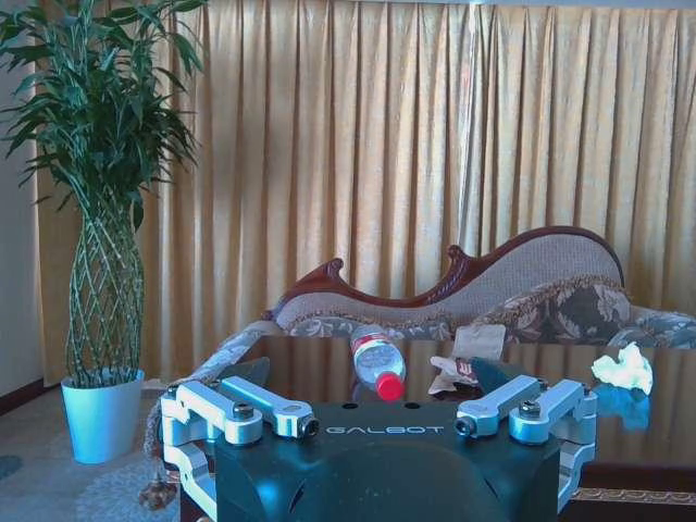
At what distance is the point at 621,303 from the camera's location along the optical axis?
173.7 centimetres

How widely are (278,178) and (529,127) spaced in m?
1.513

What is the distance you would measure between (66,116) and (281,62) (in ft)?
3.991

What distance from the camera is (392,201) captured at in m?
2.533

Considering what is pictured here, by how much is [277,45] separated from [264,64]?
0.135 m

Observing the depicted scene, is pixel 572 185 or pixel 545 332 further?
pixel 572 185

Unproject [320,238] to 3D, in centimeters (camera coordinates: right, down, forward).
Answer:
(-17.6, -16.7, 254.4)

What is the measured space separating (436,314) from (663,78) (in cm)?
208.1

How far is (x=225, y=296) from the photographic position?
2592 millimetres

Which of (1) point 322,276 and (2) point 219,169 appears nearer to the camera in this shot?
(1) point 322,276

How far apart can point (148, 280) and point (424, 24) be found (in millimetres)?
2207

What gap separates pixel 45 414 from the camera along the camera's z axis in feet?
7.482

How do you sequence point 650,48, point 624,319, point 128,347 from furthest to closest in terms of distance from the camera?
point 650,48, point 128,347, point 624,319

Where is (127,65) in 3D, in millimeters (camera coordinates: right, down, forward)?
(-1051, -952, 2007)

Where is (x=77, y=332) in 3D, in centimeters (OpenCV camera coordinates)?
(-116.5, 28.0, 181.8)

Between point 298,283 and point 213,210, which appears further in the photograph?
point 213,210

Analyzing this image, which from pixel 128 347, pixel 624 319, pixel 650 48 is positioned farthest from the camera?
pixel 650 48

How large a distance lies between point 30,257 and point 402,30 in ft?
8.316

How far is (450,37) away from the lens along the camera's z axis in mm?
2447

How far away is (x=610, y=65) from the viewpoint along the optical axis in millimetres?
2485

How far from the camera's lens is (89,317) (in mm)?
1812

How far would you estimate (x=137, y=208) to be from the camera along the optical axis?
80.41 inches

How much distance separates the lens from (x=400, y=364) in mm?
611
